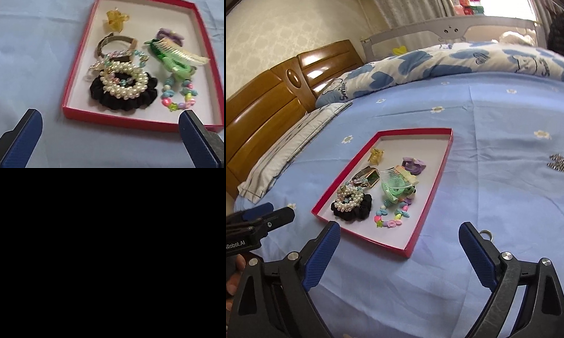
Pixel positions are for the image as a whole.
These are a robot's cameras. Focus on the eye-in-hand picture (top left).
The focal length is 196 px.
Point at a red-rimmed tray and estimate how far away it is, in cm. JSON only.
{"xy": [206, 41], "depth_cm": 32.5}
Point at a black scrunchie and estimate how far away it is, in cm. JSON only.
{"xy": [122, 100], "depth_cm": 23.5}
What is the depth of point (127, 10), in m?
0.386
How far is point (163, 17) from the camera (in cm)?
38.5
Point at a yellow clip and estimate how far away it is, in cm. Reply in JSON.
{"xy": [116, 19], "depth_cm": 33.8}
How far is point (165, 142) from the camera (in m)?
0.217
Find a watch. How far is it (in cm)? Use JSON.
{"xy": [116, 43], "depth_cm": 32.5}
